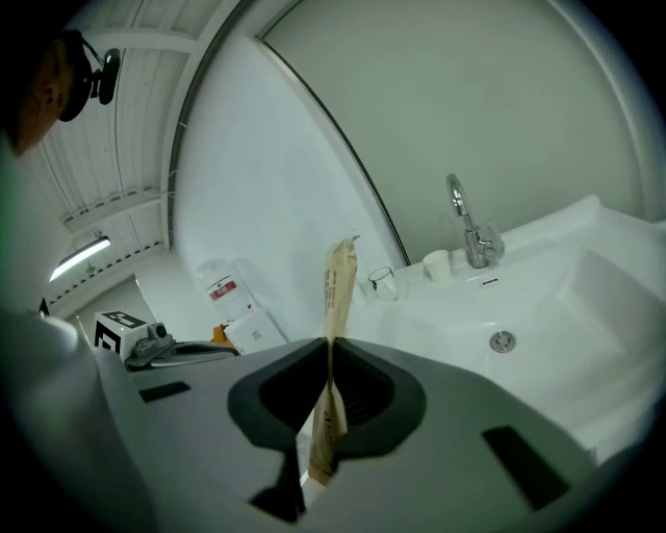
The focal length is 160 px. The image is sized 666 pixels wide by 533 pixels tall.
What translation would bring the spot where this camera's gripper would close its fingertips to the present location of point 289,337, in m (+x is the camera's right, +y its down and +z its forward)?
(-0.340, 0.540, 1.066)

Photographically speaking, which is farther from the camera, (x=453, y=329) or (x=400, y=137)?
(x=400, y=137)

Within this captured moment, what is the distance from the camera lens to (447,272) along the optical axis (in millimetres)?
378

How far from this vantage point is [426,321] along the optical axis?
0.414m

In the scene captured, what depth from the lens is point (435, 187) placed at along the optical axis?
49.7cm

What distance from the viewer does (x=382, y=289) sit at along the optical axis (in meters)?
0.470

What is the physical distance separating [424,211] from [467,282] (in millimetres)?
330

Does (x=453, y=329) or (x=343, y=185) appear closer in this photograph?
(x=453, y=329)

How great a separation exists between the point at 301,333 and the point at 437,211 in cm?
108.0

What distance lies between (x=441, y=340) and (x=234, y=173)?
3.980 feet

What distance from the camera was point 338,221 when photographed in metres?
0.578

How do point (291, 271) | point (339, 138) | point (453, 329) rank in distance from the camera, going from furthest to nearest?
point (291, 271) > point (339, 138) > point (453, 329)

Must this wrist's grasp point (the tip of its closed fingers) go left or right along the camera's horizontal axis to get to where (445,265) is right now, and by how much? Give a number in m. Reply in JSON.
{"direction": "right", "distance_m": 0.312}

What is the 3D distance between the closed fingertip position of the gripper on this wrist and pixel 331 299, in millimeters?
29

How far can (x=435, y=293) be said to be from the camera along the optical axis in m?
0.396

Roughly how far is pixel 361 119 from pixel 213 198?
3.670 feet

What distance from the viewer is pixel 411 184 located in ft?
1.755

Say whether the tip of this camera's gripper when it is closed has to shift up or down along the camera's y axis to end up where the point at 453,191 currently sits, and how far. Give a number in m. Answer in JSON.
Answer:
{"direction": "up", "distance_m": 0.189}

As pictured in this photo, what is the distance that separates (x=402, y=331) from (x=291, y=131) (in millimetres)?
813

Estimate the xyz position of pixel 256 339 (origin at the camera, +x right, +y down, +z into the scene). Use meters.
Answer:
(-0.541, 0.538, 0.988)

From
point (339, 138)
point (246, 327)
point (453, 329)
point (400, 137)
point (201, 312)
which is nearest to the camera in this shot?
point (453, 329)

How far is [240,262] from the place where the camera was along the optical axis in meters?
1.081

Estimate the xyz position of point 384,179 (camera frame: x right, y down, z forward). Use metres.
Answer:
(0.208, -0.341, 0.576)

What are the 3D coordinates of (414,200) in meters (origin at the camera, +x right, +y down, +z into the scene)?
(0.320, -0.249, 0.553)

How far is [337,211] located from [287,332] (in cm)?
100.8

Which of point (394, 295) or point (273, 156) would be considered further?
point (273, 156)

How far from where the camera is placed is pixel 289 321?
3.479 ft
